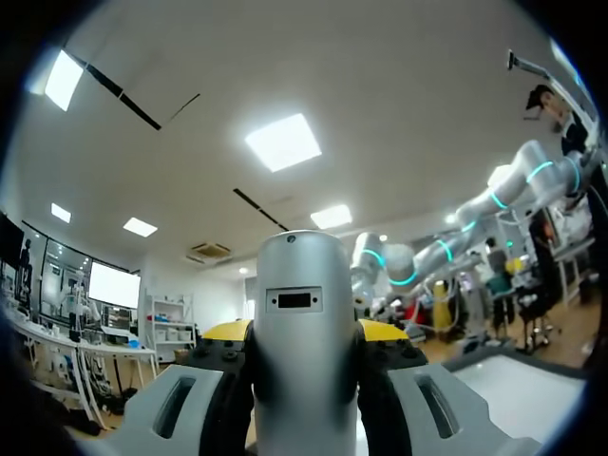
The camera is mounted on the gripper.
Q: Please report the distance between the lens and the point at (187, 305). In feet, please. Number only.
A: 13.6
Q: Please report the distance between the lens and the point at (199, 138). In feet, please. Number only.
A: 5.2
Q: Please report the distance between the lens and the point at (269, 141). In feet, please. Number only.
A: 5.8
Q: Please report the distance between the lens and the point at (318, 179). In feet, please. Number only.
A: 8.3
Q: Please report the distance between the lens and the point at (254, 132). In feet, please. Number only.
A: 5.4
